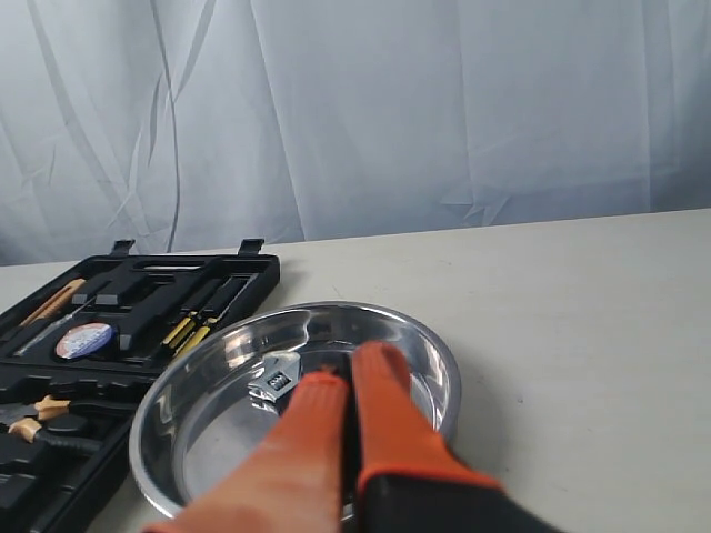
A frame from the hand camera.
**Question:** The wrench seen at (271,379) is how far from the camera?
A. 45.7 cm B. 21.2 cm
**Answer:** A.

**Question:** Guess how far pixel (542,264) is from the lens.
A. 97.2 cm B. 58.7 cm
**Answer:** B.

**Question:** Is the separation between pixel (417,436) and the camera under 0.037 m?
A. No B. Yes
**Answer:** A.

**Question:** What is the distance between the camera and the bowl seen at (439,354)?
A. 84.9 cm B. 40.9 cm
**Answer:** B.

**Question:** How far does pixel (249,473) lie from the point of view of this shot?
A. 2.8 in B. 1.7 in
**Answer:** A.

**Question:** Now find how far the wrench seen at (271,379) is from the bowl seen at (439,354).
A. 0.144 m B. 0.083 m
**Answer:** A.

